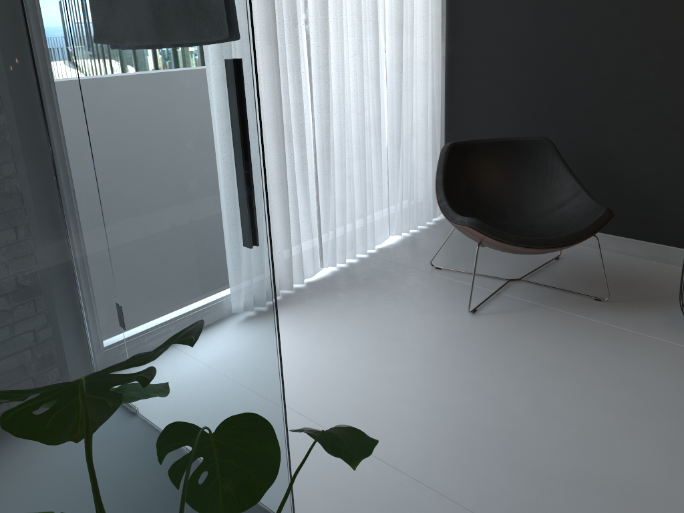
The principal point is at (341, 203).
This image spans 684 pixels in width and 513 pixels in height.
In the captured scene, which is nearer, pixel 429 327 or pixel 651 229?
pixel 429 327

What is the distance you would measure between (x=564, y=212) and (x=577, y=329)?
0.66m

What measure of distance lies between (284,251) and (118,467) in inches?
73.3

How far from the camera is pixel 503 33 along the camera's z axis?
3503 millimetres

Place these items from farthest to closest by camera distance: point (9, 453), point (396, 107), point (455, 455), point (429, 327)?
point (396, 107)
point (429, 327)
point (455, 455)
point (9, 453)

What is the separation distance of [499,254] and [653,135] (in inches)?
40.3

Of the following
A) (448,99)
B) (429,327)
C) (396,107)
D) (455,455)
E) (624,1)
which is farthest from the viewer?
(448,99)

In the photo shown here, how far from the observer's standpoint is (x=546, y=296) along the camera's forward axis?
2902mm

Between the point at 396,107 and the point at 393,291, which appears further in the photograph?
the point at 396,107

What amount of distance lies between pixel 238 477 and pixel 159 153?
23.5 inches

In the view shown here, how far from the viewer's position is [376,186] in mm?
3490

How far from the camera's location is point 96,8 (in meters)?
1.00

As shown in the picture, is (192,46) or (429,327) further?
(429,327)

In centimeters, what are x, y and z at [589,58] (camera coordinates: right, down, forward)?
(135, -79, 321)

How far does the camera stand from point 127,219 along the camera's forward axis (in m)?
1.10

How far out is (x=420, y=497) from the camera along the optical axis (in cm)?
172

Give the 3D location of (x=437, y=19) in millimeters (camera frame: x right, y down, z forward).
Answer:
(585, -1135, 3624)

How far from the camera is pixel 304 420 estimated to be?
2081 millimetres

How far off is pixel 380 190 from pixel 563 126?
111cm

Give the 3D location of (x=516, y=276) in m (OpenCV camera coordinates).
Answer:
(0.92, 0.39, 3.13)

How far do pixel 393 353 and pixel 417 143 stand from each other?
167 cm

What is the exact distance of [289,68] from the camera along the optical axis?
285 centimetres

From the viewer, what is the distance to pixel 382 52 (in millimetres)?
3333
